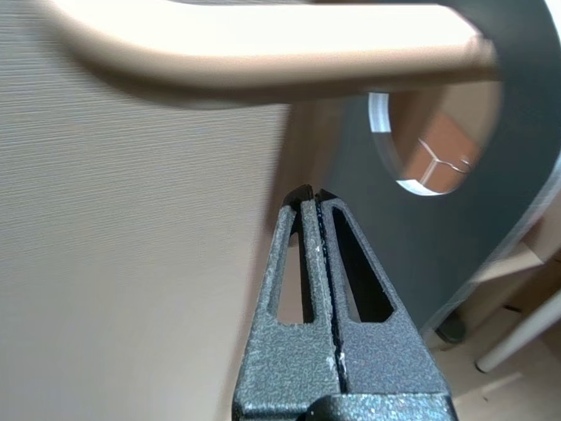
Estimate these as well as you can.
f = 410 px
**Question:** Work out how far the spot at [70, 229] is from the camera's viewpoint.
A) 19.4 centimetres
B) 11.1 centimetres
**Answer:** A) 19.4 centimetres

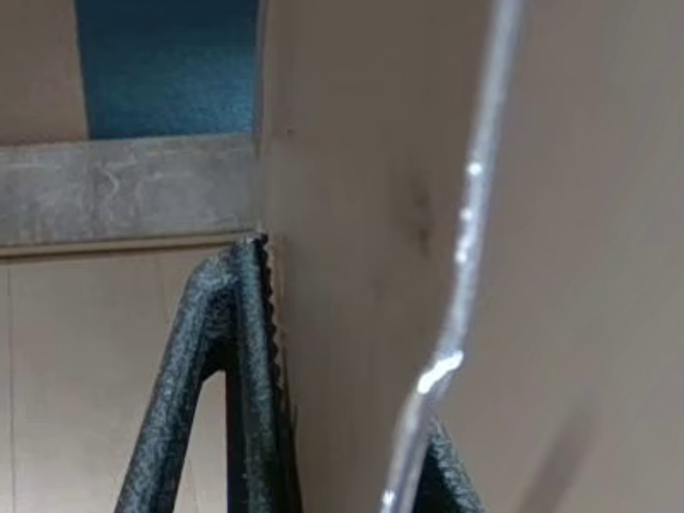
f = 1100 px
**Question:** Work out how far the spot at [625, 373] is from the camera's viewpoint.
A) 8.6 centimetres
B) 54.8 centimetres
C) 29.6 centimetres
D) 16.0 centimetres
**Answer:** B) 54.8 centimetres

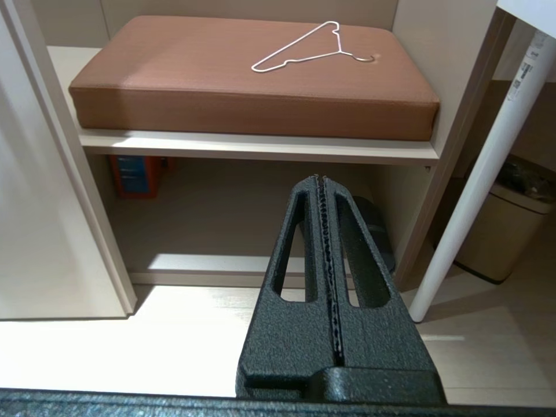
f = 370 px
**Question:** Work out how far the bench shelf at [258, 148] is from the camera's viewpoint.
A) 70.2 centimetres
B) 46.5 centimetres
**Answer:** A) 70.2 centimetres

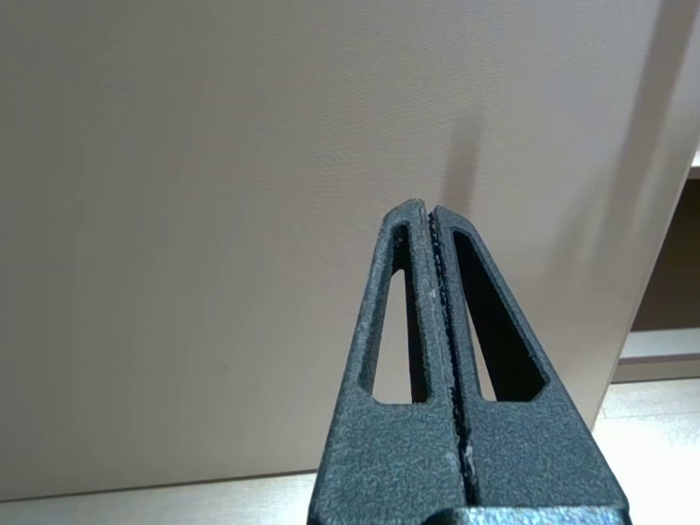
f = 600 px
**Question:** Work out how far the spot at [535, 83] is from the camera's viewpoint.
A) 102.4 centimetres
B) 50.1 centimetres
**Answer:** B) 50.1 centimetres

